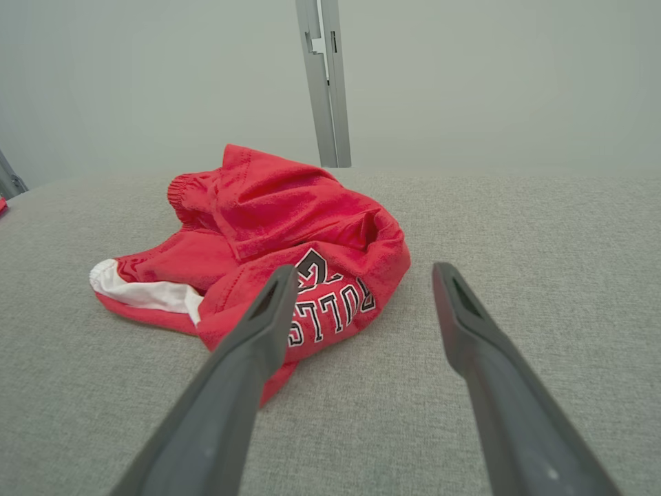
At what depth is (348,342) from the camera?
0.686 feet

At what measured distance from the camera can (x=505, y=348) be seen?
7.2 centimetres

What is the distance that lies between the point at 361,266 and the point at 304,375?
0.230 ft

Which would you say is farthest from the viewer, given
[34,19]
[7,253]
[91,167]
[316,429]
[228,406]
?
[91,167]

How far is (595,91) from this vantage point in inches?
21.61

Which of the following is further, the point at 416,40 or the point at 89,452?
the point at 416,40

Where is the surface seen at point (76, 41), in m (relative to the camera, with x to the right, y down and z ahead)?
(-0.553, -0.450, 0.749)

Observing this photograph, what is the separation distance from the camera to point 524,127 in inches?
24.21

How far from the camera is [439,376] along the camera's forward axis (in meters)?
0.184

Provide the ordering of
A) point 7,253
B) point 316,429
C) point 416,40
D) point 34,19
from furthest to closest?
point 34,19, point 416,40, point 7,253, point 316,429

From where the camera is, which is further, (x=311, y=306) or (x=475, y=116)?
(x=475, y=116)

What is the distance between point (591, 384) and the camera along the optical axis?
0.169 metres

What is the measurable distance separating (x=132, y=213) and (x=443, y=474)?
0.384 metres

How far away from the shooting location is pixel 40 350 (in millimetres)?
240

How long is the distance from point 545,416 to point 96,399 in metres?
0.238

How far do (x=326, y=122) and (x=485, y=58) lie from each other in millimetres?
323

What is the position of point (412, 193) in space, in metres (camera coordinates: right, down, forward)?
(0.086, -0.056, 0.349)

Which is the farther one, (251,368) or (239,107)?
(239,107)

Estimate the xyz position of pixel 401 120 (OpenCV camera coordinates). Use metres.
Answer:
(0.142, -0.256, 0.673)

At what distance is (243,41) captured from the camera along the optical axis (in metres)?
0.663

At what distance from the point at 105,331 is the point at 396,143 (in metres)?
0.612

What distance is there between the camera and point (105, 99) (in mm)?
823

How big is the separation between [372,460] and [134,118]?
929 mm
